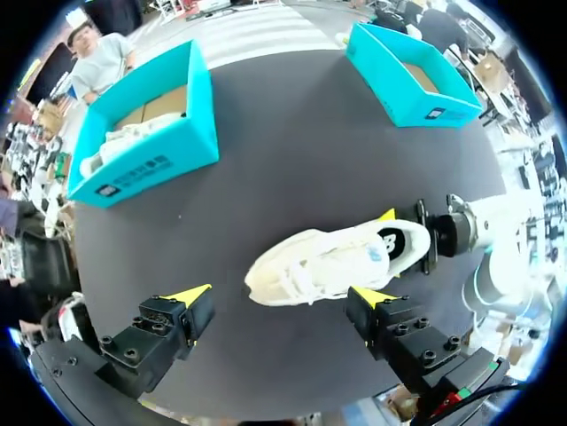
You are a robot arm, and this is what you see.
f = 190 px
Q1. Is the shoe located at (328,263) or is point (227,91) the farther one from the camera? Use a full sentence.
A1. Depth comparison of the shoe located at (328,263) and point (227,91): the farther is point (227,91).

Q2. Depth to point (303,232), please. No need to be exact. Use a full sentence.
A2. Along the camera's viewing axis, point (303,232) is 315 mm out.

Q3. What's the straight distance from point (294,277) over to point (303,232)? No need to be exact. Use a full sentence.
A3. A straight line from point (294,277) to point (303,232) would be 96 mm long.

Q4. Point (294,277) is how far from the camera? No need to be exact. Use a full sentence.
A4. Point (294,277) sits 237 mm from the camera.

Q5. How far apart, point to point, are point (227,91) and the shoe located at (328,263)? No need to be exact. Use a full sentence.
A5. Point (227,91) and the shoe located at (328,263) sit about 434 mm from each other.

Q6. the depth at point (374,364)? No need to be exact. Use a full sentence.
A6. The camera's distance to point (374,364) comes out to 285 mm.

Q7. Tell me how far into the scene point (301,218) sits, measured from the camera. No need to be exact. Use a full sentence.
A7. The z-distance from the camera to point (301,218) is 328 mm.

